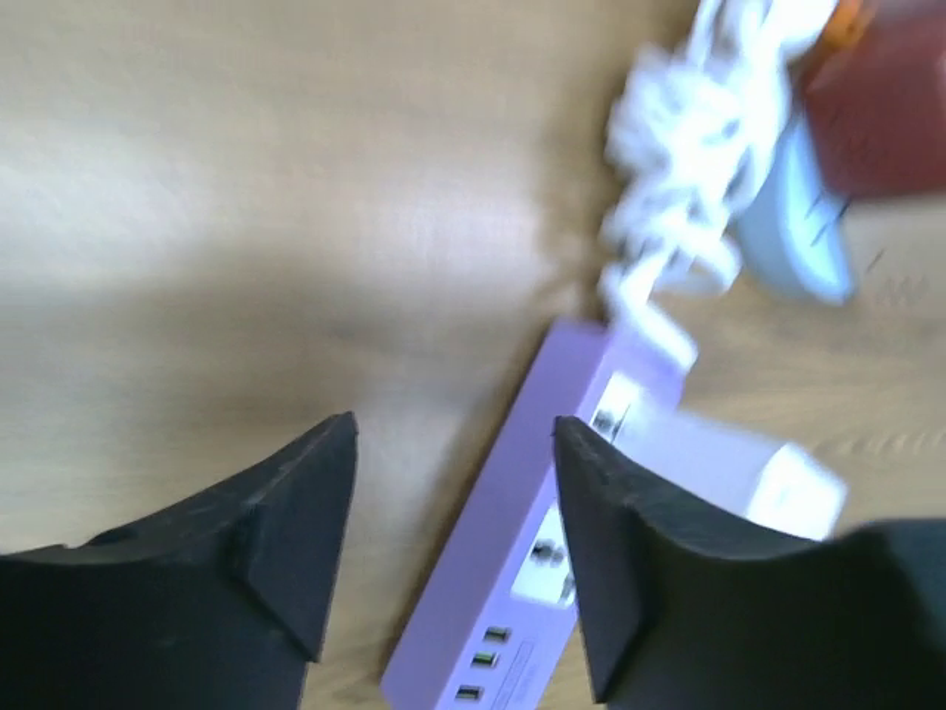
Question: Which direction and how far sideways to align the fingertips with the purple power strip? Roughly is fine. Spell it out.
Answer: one centimetre to the right

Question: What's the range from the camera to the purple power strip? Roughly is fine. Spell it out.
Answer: twenty centimetres

